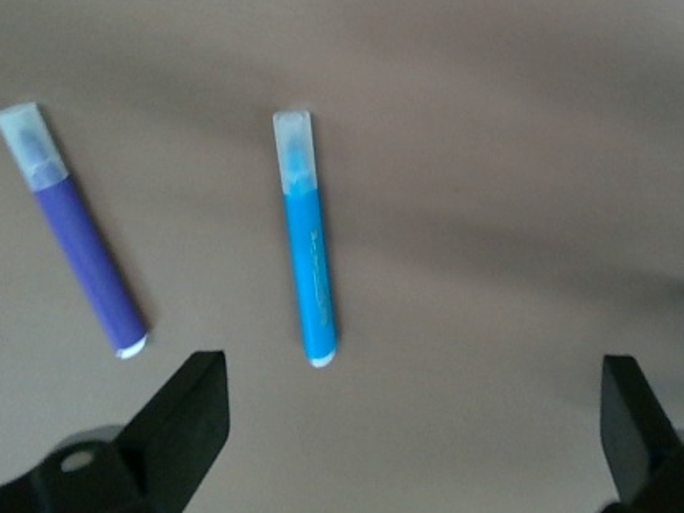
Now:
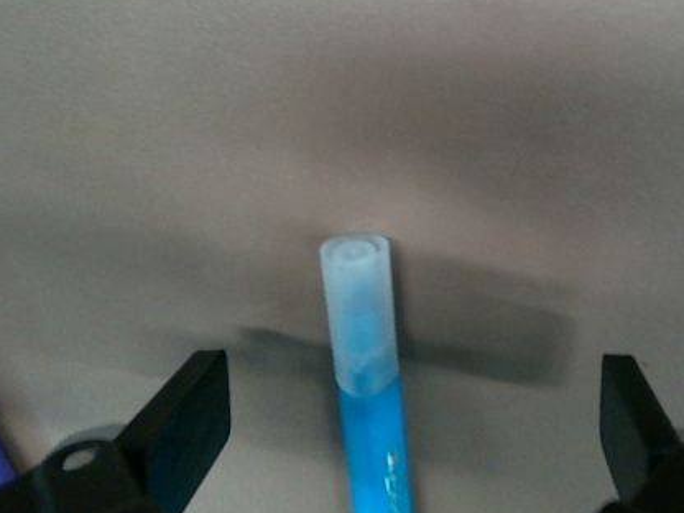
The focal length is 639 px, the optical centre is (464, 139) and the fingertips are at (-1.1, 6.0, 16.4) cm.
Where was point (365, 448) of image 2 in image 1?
[299, 227]
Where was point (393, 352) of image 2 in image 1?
[313, 173]
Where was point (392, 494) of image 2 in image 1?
[314, 254]
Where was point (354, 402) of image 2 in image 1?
[291, 199]
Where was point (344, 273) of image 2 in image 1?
[285, 128]
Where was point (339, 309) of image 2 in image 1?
[283, 148]
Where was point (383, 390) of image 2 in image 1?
[308, 193]
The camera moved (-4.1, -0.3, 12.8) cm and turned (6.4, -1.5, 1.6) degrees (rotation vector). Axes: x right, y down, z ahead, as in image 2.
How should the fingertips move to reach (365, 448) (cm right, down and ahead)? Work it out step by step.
In image 1: (299, 227)
Lens distortion: small
With the camera's turn undone = (299, 227) rotated by (-6.4, 1.5, -1.6) degrees = (317, 305)
Disparity in y = 305 - 448 = -143 px
Pixels from centre = 305 - 139 = 166 px
Depth = (focal length * move down - pixels from centre * move ahead) / disparity = (639 * (-0.3) - 166 * 12.8) / (-143) = (-191.7 - 2124.8) / (-143) = -2316.5 / (-143) = 16.2 cm
Right of the camera = (x - centre x) * depth / focal length = (365 - 464) * 16.2 / 639 = -2.5 cm
Down from the camera = (y - centre y) * depth / focal length = (448 - 139) * 16.2 / 639 = 7.8 cm
From the fingertips = (right, down, depth) - fingertips = (-2.5, 7.8, 16.2) - (-1.1, 6.0, 16.4) = (-1.4, 1.8, -0.2) cm
Between the fingers? no
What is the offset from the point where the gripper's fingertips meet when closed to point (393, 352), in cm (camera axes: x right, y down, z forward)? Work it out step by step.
In image 1: (313, 173)
Lens distortion: small
With the camera's turn undone = (313, 173) rotated by (-6.4, 1.5, -1.6) degrees = (331, 249)
Disparity in y = 249 - 352 = -103 px
Pixels from centre = 249 - 139 = 110 px
Depth = (focal length * move down - pixels from centre * move ahead) / disparity = (639 * (-0.3) - 110 * 12.8) / (-103) = (-191.7 - 1408) / (-103) = -1599.7 / (-103) = 15.5 cm
Right of the camera = (x - centre x) * depth / focal length = (393 - 464) * 15.5 / 639 = -1.7 cm
Down from the camera = (y - centre y) * depth / focal length = (352 - 139) * 15.5 / 639 = 5.2 cm
From the fingertips = (right, down, depth) - fingertips = (-1.7, 5.2, 15.5) - (-1.1, 6.0, 16.4) = (-0.6, -0.8, -0.9) cm
Between the fingers? yes
